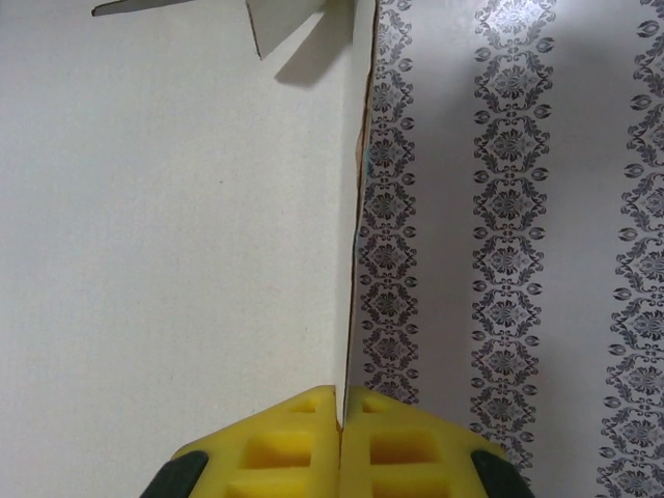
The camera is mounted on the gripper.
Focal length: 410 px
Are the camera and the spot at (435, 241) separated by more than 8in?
Yes
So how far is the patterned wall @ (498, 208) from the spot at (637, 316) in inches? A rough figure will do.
7in
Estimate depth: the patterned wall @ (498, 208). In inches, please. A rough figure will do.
17in
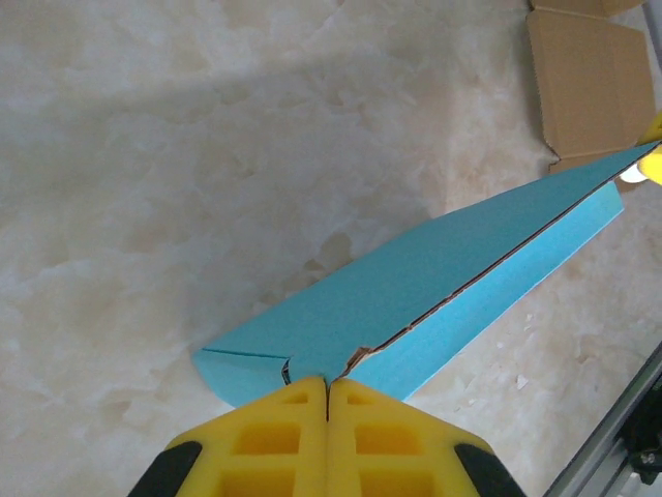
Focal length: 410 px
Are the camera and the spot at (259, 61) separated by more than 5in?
Yes
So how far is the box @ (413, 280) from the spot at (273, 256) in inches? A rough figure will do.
4in
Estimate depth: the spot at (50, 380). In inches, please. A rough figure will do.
7in
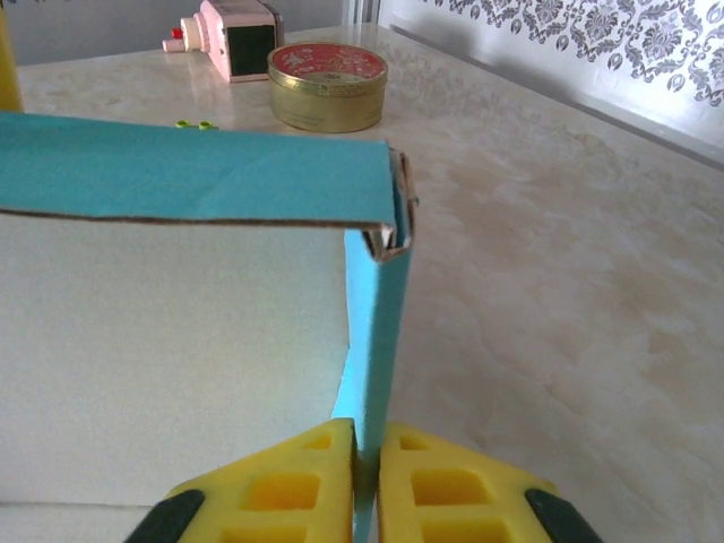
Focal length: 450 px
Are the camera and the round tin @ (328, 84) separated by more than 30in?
No
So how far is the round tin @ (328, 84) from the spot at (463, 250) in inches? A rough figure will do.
7in
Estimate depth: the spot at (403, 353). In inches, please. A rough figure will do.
8in
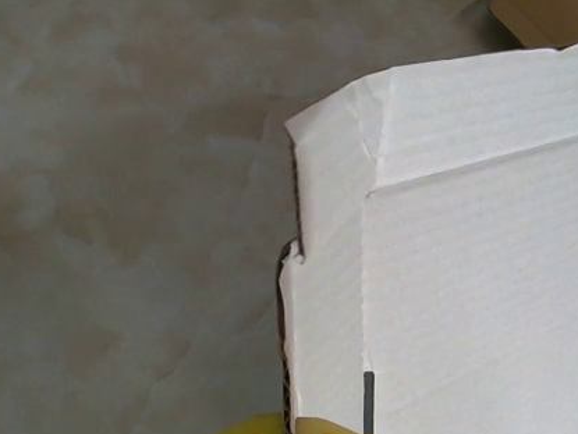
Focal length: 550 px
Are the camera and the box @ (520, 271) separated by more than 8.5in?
No
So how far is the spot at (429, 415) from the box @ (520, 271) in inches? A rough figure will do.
2in
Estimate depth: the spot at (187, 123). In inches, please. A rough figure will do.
11in
